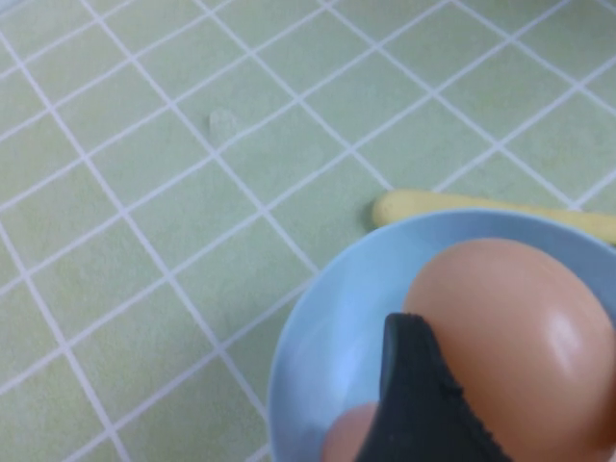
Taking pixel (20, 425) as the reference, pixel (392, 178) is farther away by 1.5 in.
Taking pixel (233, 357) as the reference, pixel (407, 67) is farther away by 2.7 in.
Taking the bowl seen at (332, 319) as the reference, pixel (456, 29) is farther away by 4.4 in.
